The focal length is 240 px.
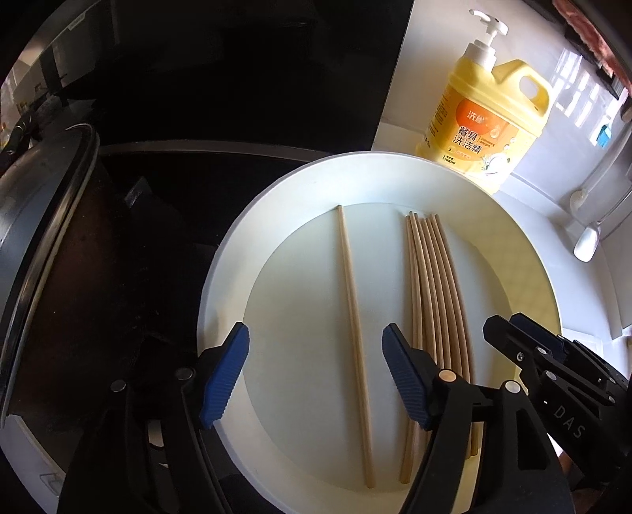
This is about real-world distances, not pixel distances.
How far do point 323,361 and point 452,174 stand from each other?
19.7 centimetres

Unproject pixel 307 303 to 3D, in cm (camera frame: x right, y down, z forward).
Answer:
(-0.7, 2.9, 17.8)

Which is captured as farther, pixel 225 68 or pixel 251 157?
pixel 251 157

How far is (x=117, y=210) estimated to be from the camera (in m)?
0.101

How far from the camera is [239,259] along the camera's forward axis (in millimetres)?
148

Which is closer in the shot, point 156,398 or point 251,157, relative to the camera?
point 156,398

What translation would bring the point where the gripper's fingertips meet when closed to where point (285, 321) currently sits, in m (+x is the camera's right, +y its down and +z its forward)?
(-0.022, 0.006, 0.039)

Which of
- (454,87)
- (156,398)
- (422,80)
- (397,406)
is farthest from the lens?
(422,80)

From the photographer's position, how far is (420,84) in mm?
235

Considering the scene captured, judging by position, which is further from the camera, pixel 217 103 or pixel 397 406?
pixel 217 103

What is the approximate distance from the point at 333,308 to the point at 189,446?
0.143 meters

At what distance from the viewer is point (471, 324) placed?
182mm

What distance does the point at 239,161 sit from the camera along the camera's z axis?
278mm

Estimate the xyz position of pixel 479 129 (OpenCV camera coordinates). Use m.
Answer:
(0.180, -0.149, 0.191)

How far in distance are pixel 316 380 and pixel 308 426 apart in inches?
1.32

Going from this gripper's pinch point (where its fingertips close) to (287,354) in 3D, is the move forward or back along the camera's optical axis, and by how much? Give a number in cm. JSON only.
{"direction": "forward", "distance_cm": 2.9}

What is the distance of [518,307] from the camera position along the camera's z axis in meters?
0.185

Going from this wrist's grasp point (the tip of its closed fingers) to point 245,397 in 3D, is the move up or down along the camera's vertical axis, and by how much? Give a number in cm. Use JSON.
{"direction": "down", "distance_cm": 5.3}

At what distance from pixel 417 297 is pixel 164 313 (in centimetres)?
18.8

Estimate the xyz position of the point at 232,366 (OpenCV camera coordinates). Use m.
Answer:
(-0.036, 0.043, 0.092)

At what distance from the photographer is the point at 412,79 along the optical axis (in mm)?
232

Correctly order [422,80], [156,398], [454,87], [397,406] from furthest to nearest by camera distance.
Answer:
[422,80] > [454,87] > [397,406] > [156,398]

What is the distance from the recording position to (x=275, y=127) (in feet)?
0.847

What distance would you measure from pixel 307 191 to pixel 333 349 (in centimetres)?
12.0

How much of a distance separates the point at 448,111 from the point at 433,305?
0.683 feet

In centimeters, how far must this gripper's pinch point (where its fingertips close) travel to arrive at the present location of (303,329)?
4.1

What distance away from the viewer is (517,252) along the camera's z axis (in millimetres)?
181
